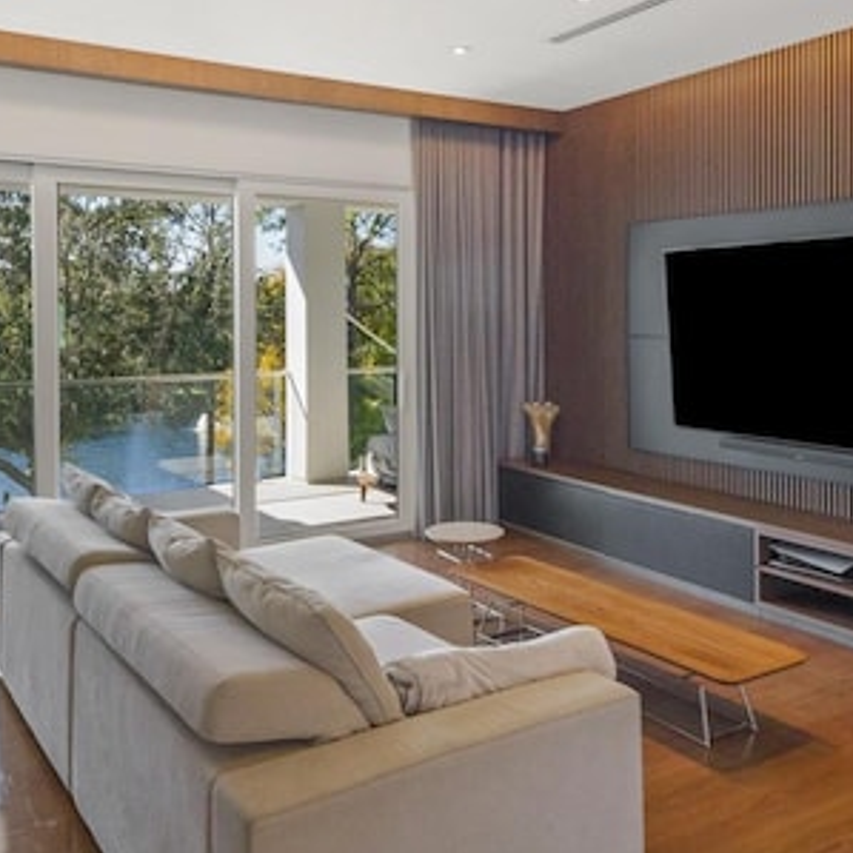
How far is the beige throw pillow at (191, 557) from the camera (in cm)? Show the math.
Opposite edges: (152, 515), (223, 599)
Real size ≈ 27.5 cm
Size in the image = sqrt((223 - 152)^2 + (599 - 515)^2) = 110 px
Focal length ≈ 980 px
Distance = focal length * real size / size in the image = 980 * 27.5 / 110 = 245.0 cm
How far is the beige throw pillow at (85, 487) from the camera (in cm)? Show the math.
Opposite edges: (62, 465), (99, 502)
Real size ≈ 17.9 cm
Size in the image = sqrt((99 - 62)^2 + (502 - 465)^2) = 52 px
Distance = focal length * real size / size in the image = 980 * 17.9 / 52 = 337.3 cm
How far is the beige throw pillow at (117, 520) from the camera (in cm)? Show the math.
Opposite edges: (92, 511), (149, 543)
Real size ≈ 19.7 cm
Size in the image = sqrt((149 - 92)^2 + (543 - 511)^2) = 65 px
Distance = focal length * real size / size in the image = 980 * 19.7 / 65 = 297.0 cm
